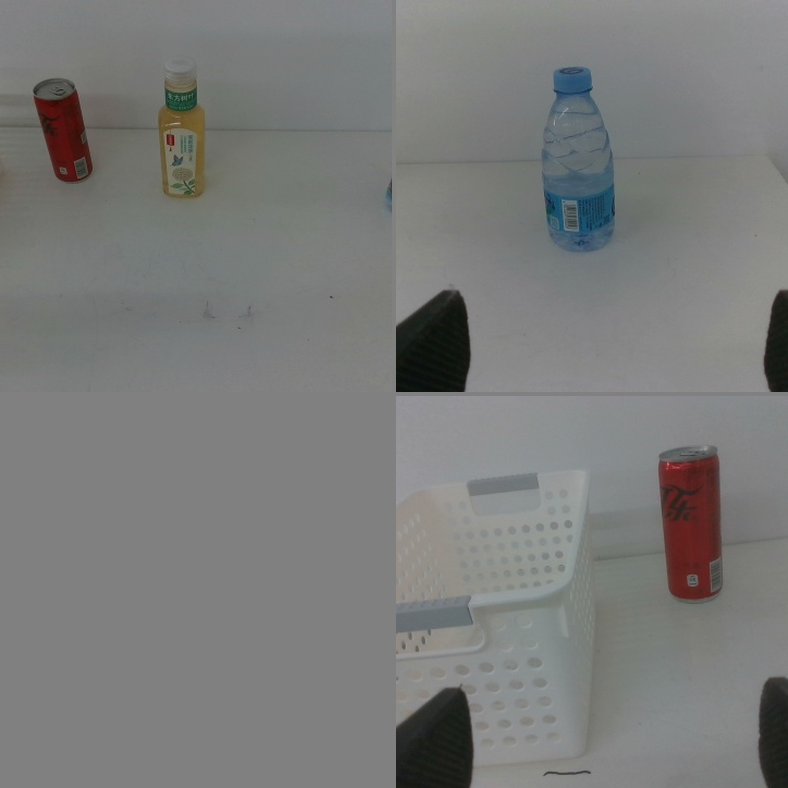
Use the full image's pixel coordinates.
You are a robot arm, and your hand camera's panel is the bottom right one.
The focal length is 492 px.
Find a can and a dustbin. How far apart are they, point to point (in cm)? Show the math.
Can: pixel (690, 524), depth ~ 45.4 cm
Dustbin: pixel (441, 652), depth ~ 27.1 cm
Gap in the image plane ~ 19.6 cm
Depth gap = 45.4 - 27.1 = 18.3 cm
Distance = sqrt(gap in the image plane**2 + depth gap**2) = sqrt(19.6**2 + 18.3**2) = 26.8 cm
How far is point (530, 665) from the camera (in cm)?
28.2
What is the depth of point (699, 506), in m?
0.45
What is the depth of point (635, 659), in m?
0.44
